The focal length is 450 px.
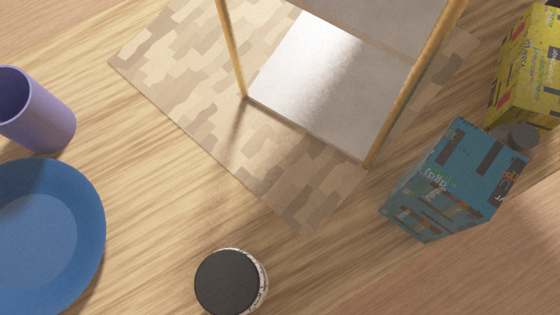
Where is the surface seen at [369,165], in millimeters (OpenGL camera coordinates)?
(118, -10, -593)

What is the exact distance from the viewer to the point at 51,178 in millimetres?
615

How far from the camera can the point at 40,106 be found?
55.9 centimetres

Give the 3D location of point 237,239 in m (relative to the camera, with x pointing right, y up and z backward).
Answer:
(-0.057, -0.109, -0.596)

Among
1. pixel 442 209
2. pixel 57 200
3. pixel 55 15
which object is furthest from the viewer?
pixel 55 15

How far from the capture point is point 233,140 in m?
0.633

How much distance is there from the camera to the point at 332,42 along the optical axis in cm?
65.9

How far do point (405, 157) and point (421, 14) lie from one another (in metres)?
0.299

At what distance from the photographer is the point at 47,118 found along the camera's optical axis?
577 mm

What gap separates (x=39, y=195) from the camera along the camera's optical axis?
61.8 cm

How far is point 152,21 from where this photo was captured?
0.692 meters

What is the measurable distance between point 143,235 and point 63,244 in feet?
0.347

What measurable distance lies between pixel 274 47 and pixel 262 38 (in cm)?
2.4

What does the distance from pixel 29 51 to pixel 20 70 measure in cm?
16.3

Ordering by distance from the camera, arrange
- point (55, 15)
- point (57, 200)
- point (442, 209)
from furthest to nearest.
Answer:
point (55, 15), point (57, 200), point (442, 209)

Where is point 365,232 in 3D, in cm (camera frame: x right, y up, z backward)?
(11.2, -9.8, -59.3)

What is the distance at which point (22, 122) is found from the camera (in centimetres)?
54.4

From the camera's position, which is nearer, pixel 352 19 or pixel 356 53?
pixel 352 19

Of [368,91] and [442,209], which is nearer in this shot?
[442,209]

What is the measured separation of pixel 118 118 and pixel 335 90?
31.4 centimetres

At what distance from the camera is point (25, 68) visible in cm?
67.9

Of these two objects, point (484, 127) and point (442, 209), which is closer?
point (442, 209)

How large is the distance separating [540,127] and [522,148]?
86 millimetres
